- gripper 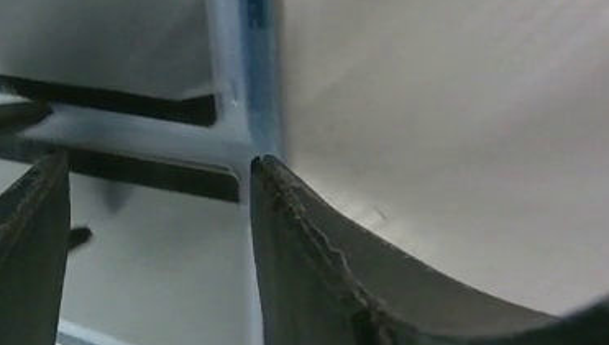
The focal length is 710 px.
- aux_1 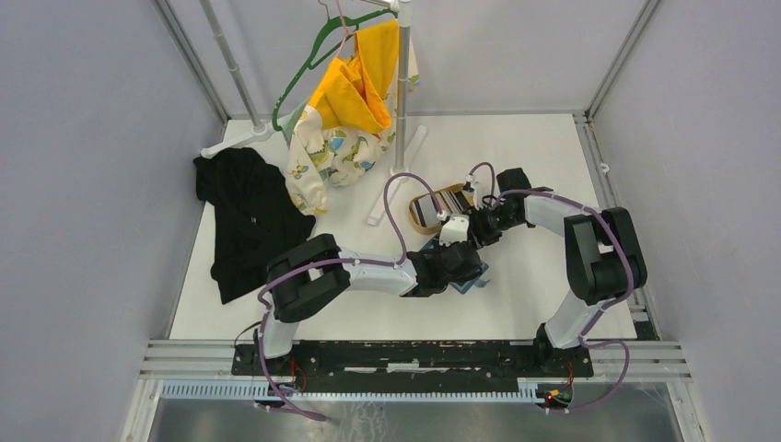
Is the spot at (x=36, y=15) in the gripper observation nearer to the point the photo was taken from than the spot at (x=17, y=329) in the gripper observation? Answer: no
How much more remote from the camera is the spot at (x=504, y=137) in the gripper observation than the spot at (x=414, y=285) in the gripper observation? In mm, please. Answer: 51 millimeters
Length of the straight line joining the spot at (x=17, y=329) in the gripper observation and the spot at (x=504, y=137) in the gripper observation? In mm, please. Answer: 91 millimeters
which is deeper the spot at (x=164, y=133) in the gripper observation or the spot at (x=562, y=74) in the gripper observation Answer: the spot at (x=164, y=133) in the gripper observation
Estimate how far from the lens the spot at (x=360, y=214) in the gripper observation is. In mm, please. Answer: 157 millimeters
